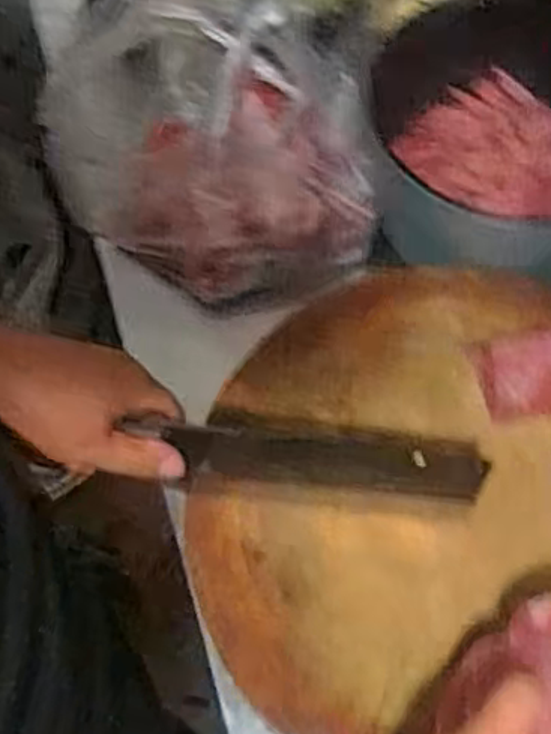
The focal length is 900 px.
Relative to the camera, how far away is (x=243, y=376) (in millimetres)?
656

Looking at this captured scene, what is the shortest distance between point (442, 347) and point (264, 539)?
191 millimetres

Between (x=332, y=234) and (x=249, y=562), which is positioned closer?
(x=249, y=562)

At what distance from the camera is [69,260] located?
123.7 cm

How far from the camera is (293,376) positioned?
65.6 centimetres

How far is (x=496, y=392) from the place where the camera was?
64.5 cm

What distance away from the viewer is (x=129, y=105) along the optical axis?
861 mm

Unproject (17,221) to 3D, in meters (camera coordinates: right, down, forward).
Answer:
(-0.339, -0.192, 1.211)

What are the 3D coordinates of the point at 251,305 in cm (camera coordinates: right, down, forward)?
(-2.0, -5.2, 76.5)

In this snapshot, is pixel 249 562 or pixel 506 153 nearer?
pixel 249 562

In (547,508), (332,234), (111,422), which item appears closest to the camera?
(111,422)

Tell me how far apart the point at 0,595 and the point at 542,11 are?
2.076 ft

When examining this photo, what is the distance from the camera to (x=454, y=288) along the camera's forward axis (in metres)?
0.68

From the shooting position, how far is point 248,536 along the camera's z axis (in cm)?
61.0

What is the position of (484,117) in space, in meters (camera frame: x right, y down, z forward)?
(0.188, -0.223, 0.801)

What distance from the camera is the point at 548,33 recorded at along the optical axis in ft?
2.47

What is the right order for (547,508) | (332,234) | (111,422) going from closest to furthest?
(111,422), (547,508), (332,234)

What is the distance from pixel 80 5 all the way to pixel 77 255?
394mm

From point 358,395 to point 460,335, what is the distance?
0.290 ft

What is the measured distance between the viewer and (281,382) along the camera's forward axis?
0.66 meters

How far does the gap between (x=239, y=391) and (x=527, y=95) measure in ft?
1.27

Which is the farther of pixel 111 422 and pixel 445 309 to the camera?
pixel 445 309

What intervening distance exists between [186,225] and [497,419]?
0.29 metres
